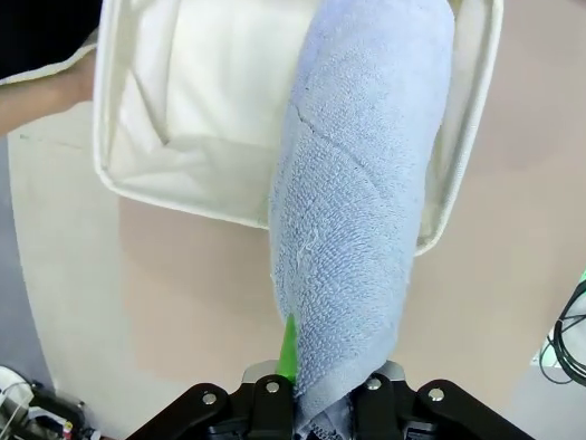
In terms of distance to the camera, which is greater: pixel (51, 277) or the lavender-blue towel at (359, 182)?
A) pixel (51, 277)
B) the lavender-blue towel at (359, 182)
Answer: A
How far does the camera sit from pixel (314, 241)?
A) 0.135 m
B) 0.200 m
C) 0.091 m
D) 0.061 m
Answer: A
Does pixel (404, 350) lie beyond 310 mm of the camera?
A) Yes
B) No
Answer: A
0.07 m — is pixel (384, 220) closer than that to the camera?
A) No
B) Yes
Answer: A
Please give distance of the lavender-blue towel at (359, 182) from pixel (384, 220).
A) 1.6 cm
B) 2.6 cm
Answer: A
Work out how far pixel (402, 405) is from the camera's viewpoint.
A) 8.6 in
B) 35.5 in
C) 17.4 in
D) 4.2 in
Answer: D
